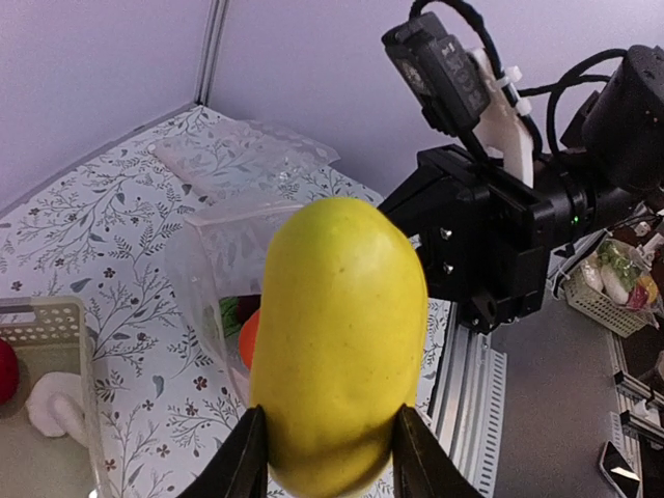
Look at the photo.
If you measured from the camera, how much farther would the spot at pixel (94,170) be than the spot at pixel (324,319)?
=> Roughly 45.6 centimeters
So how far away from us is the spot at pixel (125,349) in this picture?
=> Roughly 36.3 centimeters
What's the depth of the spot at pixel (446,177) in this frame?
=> Roughly 16.8 centimeters
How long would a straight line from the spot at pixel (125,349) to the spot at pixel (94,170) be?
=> Roughly 35.8 centimeters
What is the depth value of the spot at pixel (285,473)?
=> Roughly 8.5 centimeters
